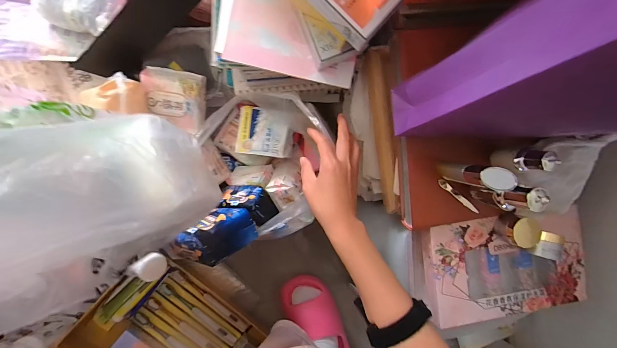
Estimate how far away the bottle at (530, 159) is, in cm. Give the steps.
Endpoints: (489, 159), (559, 159)
Real size ≈ 8.3 cm
Size in pixels = 559 − 489 = 70 px
Focal length ≈ 290 px
Depth = focal length × real size ÷ size in pixels = 290 × 8.3 ÷ 70 = 34.4 cm
